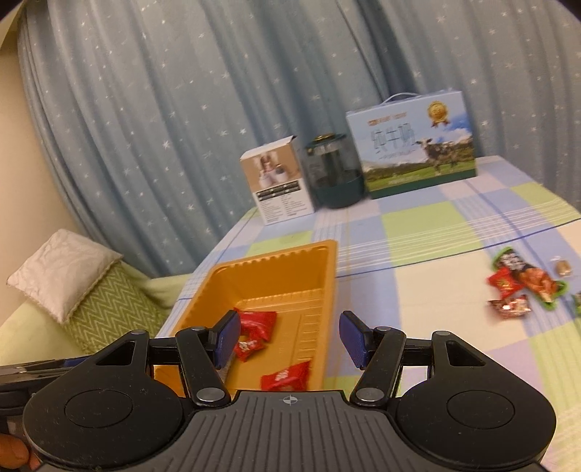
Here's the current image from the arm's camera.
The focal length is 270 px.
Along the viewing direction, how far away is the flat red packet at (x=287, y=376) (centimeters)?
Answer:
25.9 cm
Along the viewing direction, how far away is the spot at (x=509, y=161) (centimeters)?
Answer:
62.4 cm
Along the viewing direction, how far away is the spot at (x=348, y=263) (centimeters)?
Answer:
44.0 cm
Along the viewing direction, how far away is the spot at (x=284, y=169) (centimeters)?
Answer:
62.2 cm
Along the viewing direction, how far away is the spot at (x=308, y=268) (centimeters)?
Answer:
40.6 cm
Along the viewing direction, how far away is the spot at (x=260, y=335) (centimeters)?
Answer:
34.5 cm
